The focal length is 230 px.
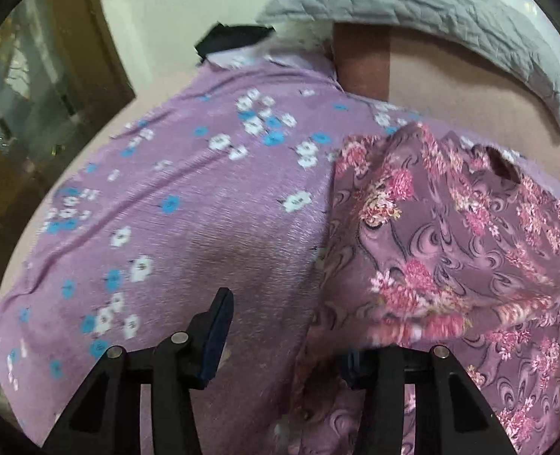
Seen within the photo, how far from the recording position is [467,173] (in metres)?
0.177

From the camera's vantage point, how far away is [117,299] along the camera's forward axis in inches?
6.06

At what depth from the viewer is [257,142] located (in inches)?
10.07

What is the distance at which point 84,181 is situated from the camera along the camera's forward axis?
0.919ft

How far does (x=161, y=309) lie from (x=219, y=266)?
0.056 m

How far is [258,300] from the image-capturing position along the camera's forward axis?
14.7 cm

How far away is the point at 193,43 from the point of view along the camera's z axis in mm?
621

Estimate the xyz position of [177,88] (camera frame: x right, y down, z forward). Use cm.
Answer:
(-22.6, -31.3, 41.5)

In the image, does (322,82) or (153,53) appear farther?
(153,53)

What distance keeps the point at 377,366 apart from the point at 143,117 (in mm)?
488

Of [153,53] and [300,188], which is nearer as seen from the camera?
[300,188]

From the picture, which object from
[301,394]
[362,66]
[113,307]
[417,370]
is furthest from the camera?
[362,66]

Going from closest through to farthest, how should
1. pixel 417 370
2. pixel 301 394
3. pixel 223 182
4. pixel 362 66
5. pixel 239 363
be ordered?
pixel 417 370 → pixel 301 394 → pixel 239 363 → pixel 223 182 → pixel 362 66

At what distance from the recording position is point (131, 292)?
157mm

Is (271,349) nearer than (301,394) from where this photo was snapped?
No

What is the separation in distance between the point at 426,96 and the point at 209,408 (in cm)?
48.0

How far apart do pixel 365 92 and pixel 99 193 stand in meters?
0.454

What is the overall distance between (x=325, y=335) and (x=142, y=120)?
0.449 m

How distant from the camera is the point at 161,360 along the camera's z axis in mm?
61

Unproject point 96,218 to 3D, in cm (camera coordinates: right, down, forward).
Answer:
(-22.0, -1.3, 21.4)

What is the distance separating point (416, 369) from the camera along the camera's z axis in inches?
2.36

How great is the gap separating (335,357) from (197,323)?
0.192 ft

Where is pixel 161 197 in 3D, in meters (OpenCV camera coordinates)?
(-0.123, -0.032, 0.220)
